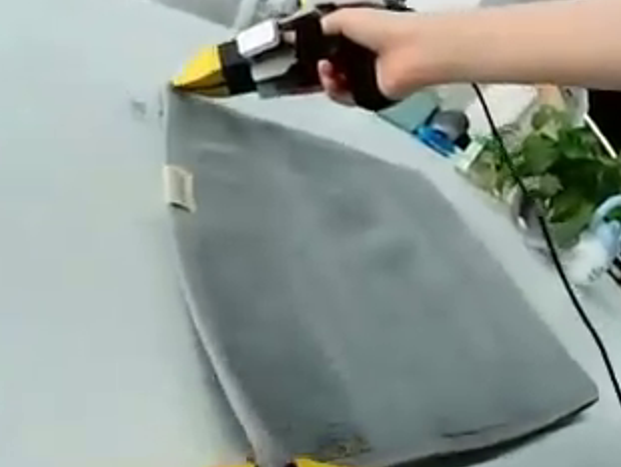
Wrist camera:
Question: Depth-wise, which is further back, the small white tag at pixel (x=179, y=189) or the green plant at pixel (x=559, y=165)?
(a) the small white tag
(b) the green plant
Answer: (b) the green plant

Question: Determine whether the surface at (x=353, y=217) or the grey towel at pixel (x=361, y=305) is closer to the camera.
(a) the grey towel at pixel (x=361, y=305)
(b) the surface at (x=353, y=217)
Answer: (a) the grey towel at pixel (x=361, y=305)

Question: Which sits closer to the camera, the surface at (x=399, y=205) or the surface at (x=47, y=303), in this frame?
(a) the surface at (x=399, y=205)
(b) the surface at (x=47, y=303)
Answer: (b) the surface at (x=47, y=303)

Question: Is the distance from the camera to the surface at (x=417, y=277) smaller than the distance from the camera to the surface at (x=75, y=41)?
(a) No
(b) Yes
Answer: (b) Yes

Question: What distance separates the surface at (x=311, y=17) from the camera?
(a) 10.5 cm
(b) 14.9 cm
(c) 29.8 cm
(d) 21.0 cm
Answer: (c) 29.8 cm

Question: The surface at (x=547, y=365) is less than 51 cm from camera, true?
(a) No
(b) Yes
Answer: (b) Yes

